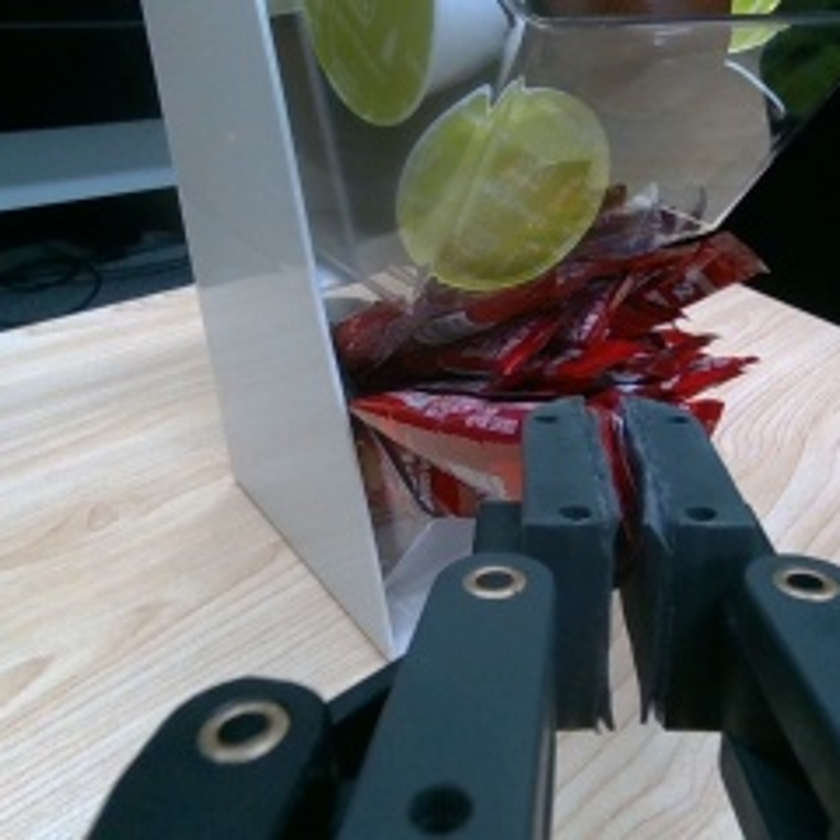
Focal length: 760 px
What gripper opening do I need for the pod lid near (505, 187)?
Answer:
2.0 in
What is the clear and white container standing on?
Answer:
It is standing on a light wooden surface.
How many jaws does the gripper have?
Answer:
The gripper has two jaws.
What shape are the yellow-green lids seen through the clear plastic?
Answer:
Round, with a small tab
